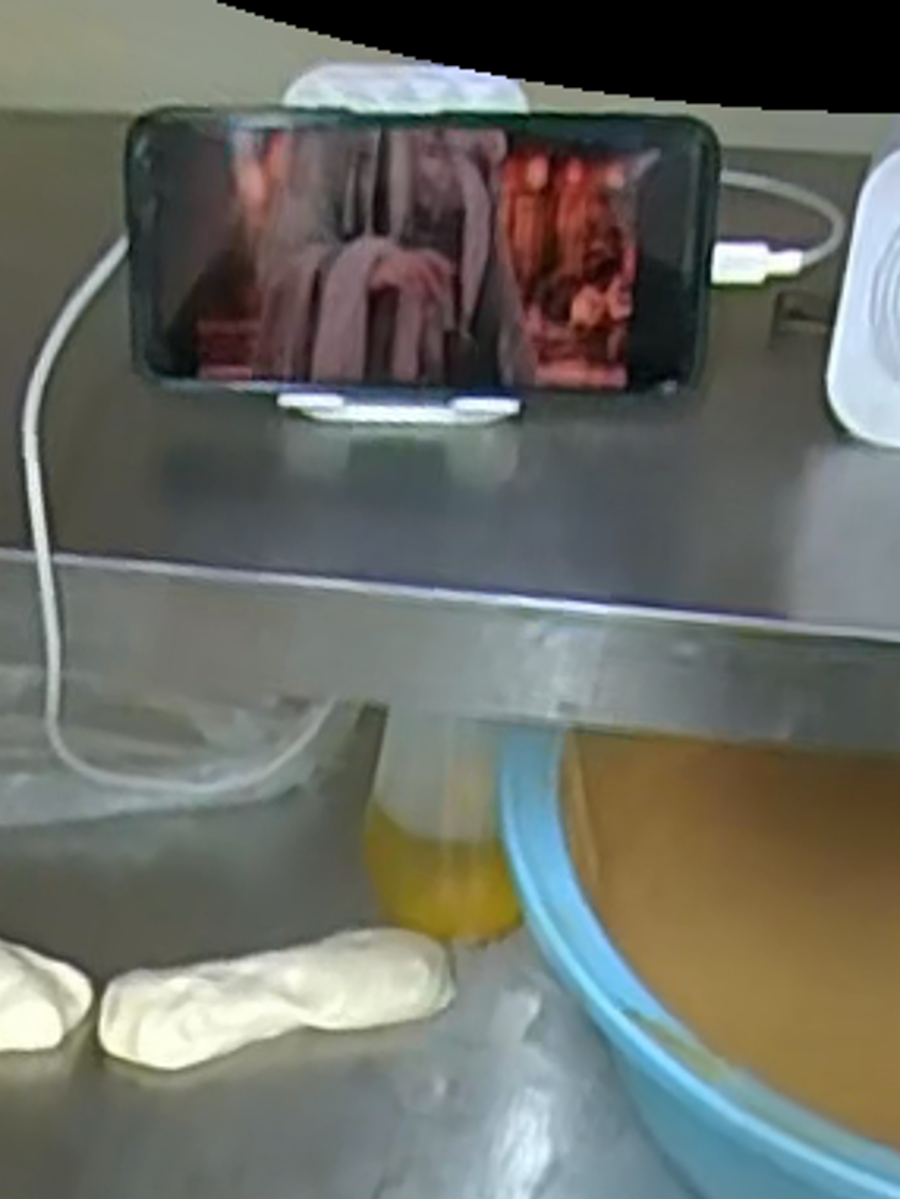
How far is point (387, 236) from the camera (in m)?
0.509
